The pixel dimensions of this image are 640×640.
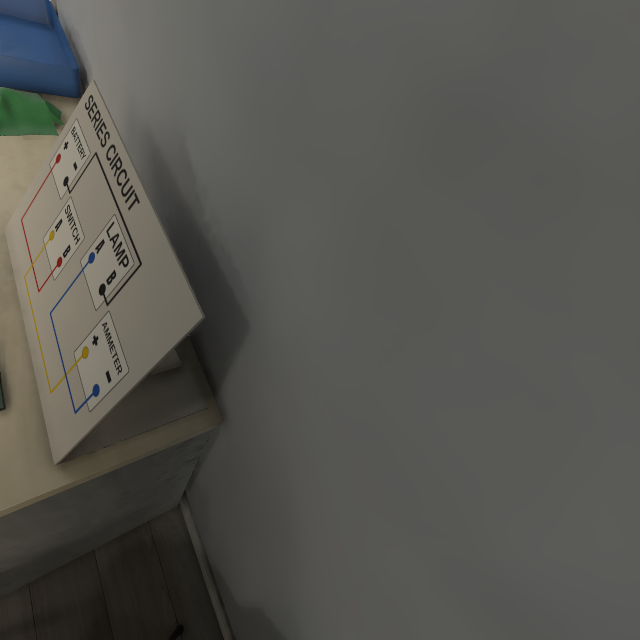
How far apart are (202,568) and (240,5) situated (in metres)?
1.240

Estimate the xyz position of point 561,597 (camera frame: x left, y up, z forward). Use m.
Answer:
(-0.118, -0.135, 0.160)

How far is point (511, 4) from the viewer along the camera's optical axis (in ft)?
0.418

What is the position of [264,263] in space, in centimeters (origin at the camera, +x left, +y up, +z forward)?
(5.5, 5.6, 32.4)

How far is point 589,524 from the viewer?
144 millimetres

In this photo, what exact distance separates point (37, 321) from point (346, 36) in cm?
52.3

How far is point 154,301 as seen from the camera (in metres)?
0.341

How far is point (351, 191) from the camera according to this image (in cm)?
21.3

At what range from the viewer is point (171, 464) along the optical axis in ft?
1.906

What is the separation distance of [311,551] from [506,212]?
1.313 ft

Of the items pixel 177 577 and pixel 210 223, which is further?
pixel 177 577

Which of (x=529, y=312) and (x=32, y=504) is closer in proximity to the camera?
(x=529, y=312)

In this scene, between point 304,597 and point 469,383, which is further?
point 304,597

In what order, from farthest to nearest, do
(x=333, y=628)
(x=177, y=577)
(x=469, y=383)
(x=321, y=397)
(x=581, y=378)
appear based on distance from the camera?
(x=177, y=577), (x=333, y=628), (x=321, y=397), (x=469, y=383), (x=581, y=378)

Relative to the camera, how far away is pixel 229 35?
0.945 feet

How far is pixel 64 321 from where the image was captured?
42.7 cm

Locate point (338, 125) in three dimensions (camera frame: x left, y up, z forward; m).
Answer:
(-0.012, 0.124, 0.210)

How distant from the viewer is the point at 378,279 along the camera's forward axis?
8.30 inches

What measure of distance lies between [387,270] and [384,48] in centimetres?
11.7

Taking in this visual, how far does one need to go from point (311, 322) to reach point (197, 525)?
973mm

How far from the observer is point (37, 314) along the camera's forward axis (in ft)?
1.529

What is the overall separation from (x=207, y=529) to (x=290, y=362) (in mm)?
774

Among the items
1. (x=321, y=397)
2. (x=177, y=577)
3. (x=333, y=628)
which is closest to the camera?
(x=321, y=397)
